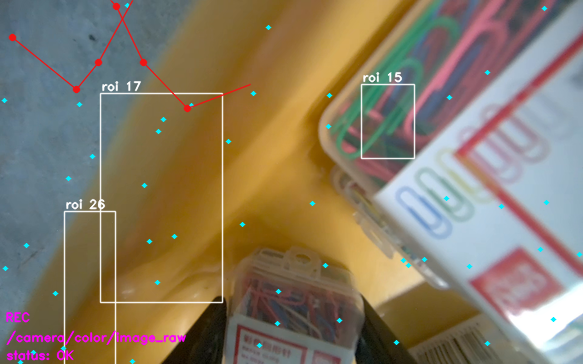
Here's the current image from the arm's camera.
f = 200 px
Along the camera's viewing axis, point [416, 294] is 92 millimetres out.
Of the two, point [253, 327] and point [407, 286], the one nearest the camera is point [253, 327].
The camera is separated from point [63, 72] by 108 millimetres.
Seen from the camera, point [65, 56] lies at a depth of 106 millimetres.
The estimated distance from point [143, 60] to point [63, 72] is 50 millimetres.
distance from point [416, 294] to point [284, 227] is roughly 66 millimetres
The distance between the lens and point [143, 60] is 99 millimetres.
